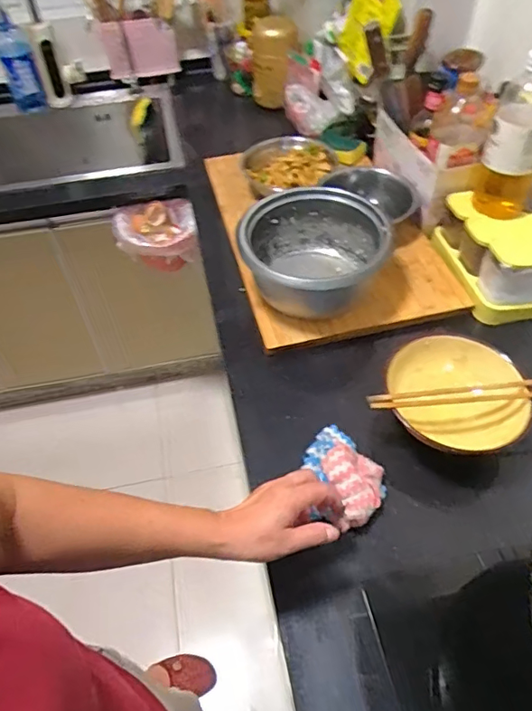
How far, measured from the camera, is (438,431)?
69.0cm

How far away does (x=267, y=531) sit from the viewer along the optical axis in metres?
0.493

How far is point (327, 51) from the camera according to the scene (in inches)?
40.66

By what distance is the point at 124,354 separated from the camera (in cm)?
152.7

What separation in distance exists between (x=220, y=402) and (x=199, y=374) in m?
0.123

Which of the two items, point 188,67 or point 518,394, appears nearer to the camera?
point 518,394

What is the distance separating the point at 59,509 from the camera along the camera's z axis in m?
0.429

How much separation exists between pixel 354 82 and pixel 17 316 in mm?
1074

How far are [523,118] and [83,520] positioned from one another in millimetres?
803

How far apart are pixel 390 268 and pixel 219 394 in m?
0.813

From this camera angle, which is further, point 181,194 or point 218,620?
point 218,620

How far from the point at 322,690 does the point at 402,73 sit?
0.954 m

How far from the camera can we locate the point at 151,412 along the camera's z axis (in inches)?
61.86

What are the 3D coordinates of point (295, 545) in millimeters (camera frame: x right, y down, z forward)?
(28, 180, 506)

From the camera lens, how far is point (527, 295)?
0.797 m

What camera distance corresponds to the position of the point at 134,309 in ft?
4.854

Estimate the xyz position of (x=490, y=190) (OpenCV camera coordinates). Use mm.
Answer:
(348, -256, 799)

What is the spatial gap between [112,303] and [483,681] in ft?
4.040

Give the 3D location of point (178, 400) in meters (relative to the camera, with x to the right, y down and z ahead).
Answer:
(-0.266, 0.133, 1.566)

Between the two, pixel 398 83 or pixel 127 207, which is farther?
pixel 127 207

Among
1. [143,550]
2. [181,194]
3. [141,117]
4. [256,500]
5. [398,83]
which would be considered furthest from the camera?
[141,117]

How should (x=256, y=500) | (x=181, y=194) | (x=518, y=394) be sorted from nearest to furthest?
(x=256, y=500), (x=518, y=394), (x=181, y=194)

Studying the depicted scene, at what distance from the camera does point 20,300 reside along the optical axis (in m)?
1.424
